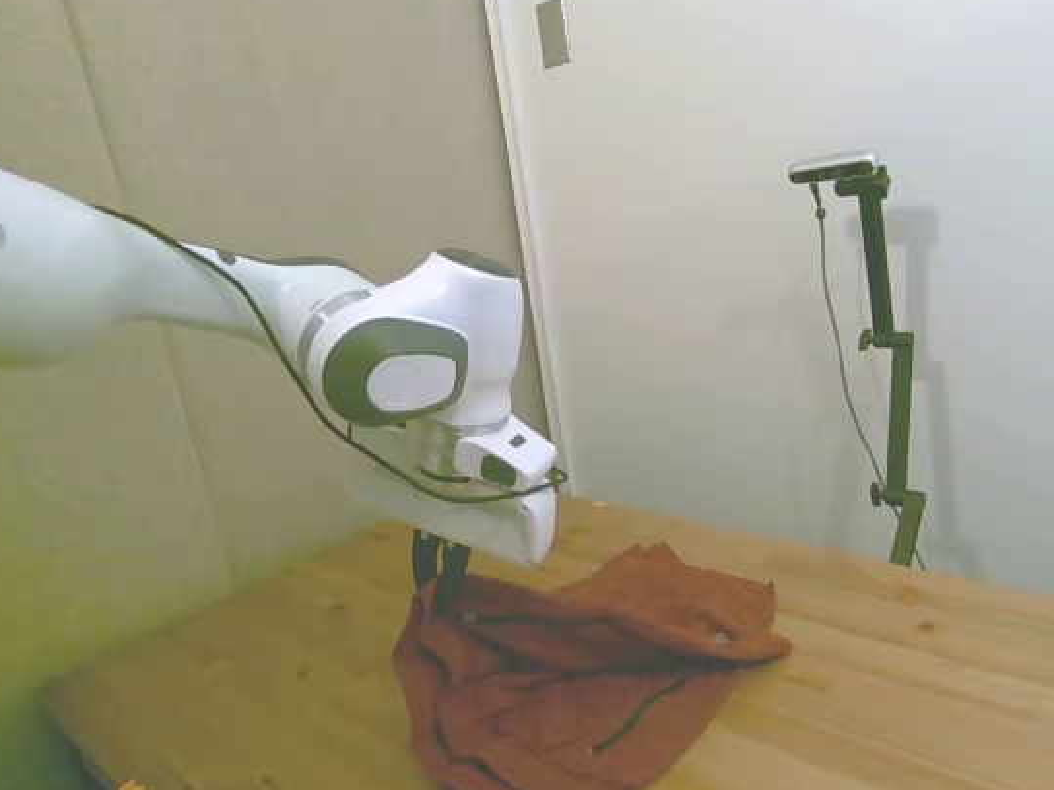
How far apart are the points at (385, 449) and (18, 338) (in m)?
0.32
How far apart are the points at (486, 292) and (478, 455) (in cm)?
13.7
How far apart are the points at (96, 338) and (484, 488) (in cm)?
30.8
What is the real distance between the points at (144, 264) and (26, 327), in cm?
10.5
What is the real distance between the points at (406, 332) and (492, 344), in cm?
7.9
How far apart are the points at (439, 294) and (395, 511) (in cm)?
23.3
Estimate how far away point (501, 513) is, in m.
0.67
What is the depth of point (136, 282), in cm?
47.3
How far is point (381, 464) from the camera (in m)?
0.70
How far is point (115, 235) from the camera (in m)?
0.44
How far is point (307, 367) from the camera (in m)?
0.56
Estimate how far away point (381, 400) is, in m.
0.55
